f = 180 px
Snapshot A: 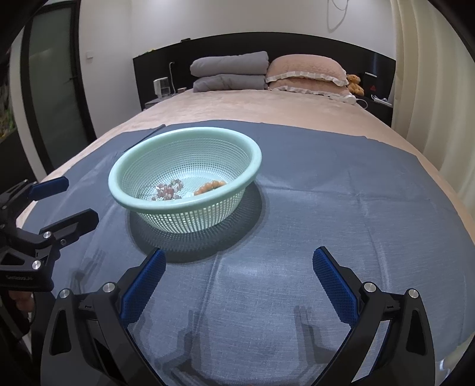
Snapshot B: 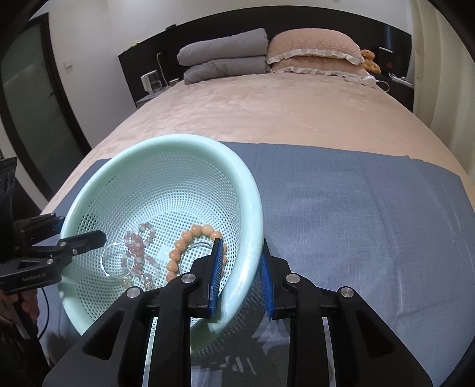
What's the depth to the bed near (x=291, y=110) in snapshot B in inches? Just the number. 18.3
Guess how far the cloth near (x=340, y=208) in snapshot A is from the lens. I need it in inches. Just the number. 9.6
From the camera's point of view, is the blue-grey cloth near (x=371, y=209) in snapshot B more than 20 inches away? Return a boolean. false
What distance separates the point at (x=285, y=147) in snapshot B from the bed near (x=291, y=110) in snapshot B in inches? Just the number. 8.2
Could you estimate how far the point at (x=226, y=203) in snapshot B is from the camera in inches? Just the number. 6.7
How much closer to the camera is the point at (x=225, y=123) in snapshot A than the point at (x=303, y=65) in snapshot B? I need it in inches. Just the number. 15.0
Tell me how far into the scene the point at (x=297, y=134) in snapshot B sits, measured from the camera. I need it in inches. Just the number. 14.4
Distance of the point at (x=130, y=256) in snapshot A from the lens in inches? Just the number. 7.9
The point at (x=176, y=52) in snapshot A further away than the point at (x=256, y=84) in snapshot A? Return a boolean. true
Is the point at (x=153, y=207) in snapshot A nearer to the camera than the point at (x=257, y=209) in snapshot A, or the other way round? point at (x=153, y=207) in snapshot A
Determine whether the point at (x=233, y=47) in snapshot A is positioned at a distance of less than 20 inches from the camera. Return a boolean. false
